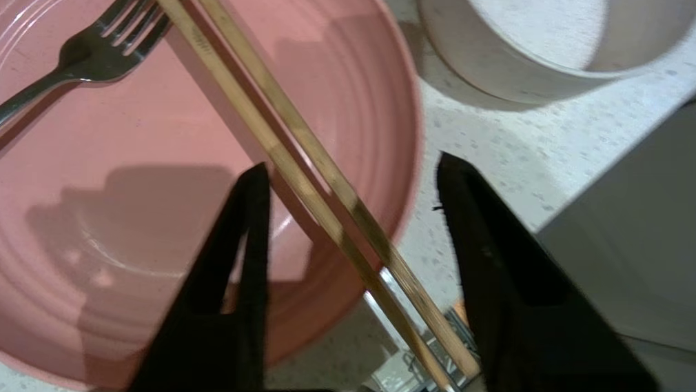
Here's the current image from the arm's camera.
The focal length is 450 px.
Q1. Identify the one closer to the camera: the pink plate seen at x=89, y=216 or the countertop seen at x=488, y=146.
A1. the pink plate

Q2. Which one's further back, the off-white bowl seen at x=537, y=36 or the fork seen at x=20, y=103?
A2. the off-white bowl

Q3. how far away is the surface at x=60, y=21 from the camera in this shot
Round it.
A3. about 19 cm

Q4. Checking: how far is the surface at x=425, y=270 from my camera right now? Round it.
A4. about 21 cm

